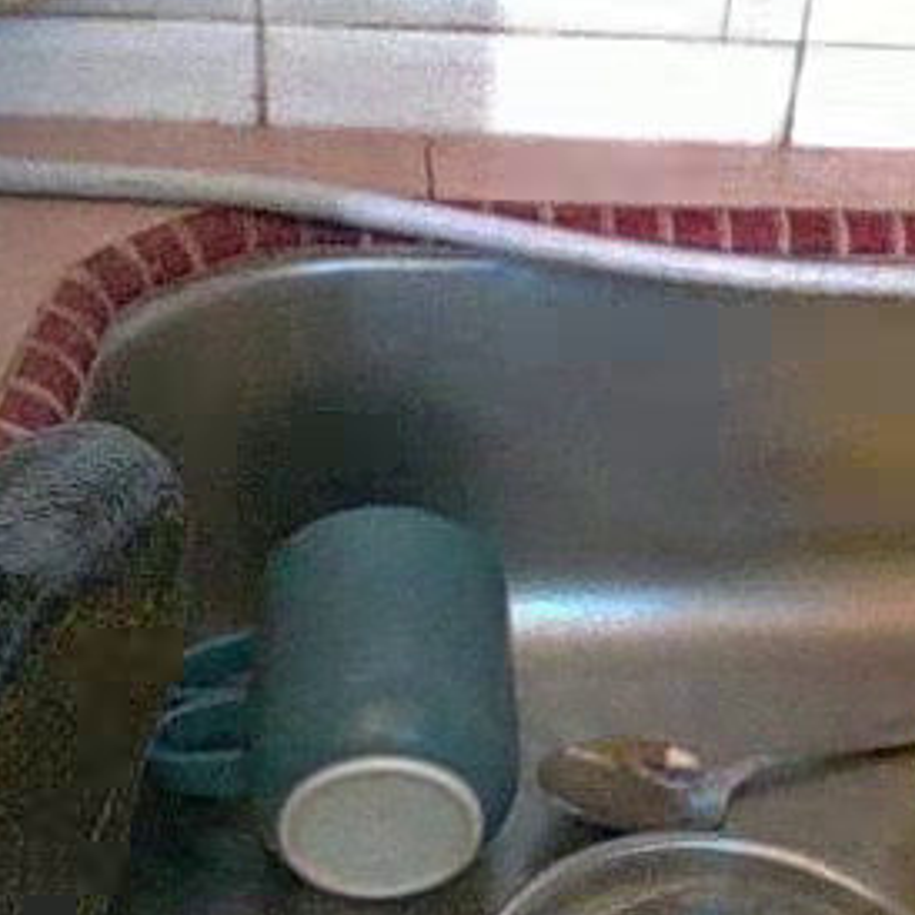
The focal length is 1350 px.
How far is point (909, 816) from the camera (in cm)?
42.6
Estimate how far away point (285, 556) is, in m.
0.406
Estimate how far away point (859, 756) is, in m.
0.444
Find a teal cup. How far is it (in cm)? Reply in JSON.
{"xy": [358, 716], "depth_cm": 35.4}
